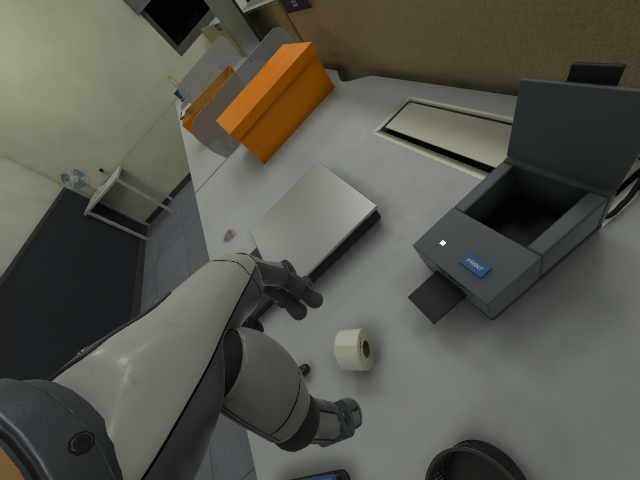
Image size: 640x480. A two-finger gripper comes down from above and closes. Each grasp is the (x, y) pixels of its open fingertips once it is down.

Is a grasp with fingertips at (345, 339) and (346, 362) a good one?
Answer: No

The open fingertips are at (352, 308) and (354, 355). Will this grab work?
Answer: No

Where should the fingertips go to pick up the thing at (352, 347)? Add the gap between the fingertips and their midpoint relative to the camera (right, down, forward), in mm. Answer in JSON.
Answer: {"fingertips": [[357, 380], [360, 322]], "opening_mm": 84, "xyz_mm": [61, 172, 399]}

